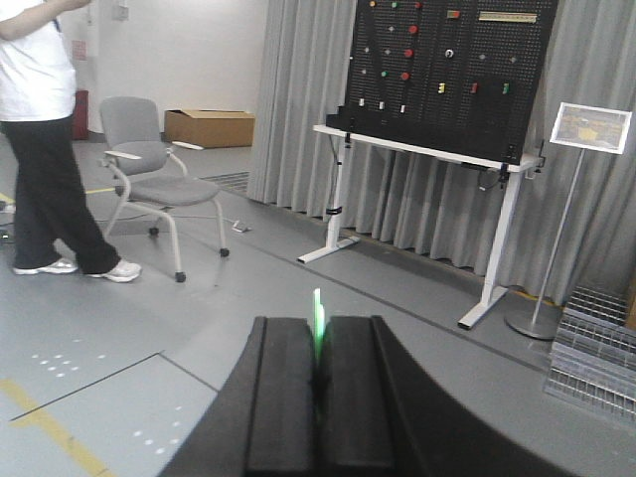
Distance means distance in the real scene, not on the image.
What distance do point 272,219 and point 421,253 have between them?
1.15 m

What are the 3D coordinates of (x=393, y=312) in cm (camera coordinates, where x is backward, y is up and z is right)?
(-252.0, -45.9, 38.7)

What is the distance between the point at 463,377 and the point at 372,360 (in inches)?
83.48

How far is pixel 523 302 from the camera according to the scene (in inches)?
111.76

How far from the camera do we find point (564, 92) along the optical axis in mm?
2657

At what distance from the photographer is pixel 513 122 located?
87.18 inches

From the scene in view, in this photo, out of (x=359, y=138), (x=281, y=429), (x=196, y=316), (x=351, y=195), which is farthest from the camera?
(x=351, y=195)

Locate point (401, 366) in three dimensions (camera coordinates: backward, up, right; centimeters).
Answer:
(-9.9, -2.9, 1.7)

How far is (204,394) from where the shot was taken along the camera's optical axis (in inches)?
68.78

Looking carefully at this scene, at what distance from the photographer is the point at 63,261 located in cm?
248.4

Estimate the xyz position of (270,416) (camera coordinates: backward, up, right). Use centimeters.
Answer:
(-8.6, -3.4, -0.8)

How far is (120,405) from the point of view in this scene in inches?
64.65

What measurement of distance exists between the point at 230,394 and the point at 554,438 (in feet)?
6.58

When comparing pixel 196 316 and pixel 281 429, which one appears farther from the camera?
pixel 196 316

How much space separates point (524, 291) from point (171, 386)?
2149 mm

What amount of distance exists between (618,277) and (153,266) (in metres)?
2.58

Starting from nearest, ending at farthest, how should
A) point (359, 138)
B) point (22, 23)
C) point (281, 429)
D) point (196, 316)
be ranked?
point (281, 429) → point (22, 23) → point (196, 316) → point (359, 138)

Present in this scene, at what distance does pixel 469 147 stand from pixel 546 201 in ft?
2.54

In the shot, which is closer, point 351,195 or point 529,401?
point 529,401

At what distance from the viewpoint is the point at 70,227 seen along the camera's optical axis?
7.464 ft

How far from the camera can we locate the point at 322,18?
3481 mm

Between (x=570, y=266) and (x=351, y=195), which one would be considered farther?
(x=351, y=195)

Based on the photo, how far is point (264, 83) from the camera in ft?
12.61
